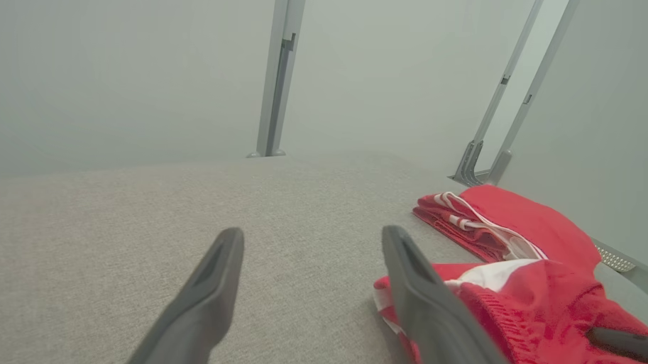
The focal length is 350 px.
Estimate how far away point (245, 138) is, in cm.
76.2
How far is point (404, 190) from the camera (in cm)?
45.6
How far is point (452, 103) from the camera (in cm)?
114.2
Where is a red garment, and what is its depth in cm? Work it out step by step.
Pixel: (537, 227)
Edges: (424, 196), (596, 265)
Apparent span = sqrt((596 - 424)^2 + (265 - 196)^2) = 185 px
Real span: about 18.2 cm
Depth = focal length * real span / apparent span = 350 * 18.2 / 185 = 34.4 cm
